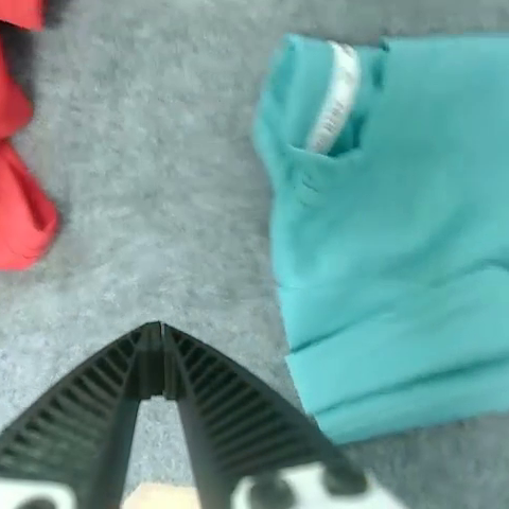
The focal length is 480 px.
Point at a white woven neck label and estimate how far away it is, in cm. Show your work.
Pixel: (346, 74)
Edge pixels: (323, 153), (349, 46)
Size in the image = √((349 − 323)² + (153 − 46)²) = 110 px
True size ≈ 4.7 cm
Depth = focal length × true size ÷ size in the image = 480 × 4.7 ÷ 110 = 20.5 cm
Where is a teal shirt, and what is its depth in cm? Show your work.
Pixel: (400, 228)
Edge pixels: (392, 40), (394, 431)
Size in the image = √((394 − 392)² + (431 − 40)²) = 391 px
True size ≈ 18.4 cm
Depth = focal length × true size ÷ size in the image = 480 × 18.4 ÷ 391 = 22.6 cm
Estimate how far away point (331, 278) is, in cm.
23.1
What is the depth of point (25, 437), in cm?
8.8
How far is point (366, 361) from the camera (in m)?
0.233
